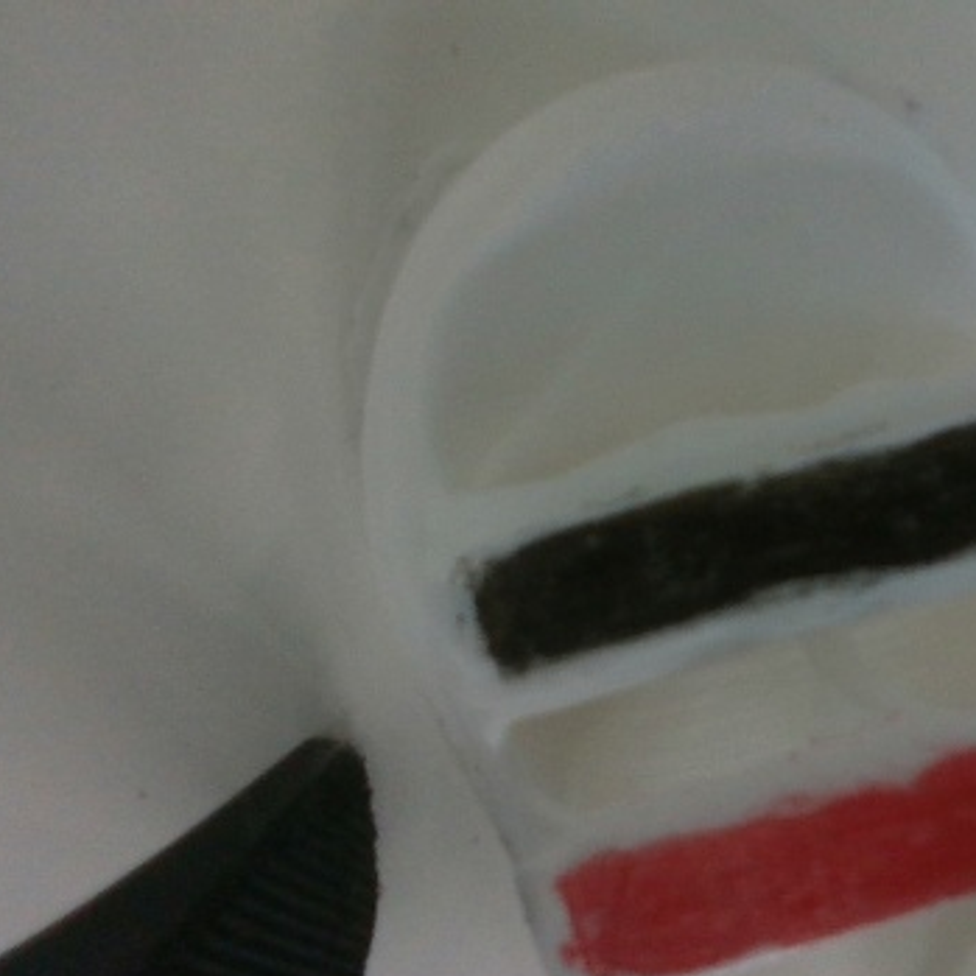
What's the straight-line gap from fingertip to the white shoe?
a: 2 cm
b: 4 cm
b
